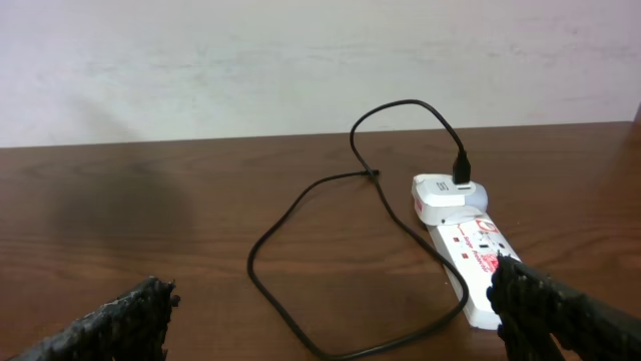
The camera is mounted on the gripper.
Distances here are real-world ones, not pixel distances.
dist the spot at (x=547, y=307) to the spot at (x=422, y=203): 10.6 inches
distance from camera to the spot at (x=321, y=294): 11.9 inches
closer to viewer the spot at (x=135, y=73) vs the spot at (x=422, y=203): the spot at (x=422, y=203)
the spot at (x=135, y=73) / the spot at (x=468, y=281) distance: 23.8 inches
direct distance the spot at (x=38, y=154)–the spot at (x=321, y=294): 25.1 inches
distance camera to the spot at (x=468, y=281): 10.7 inches
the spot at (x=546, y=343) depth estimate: 2.6 inches
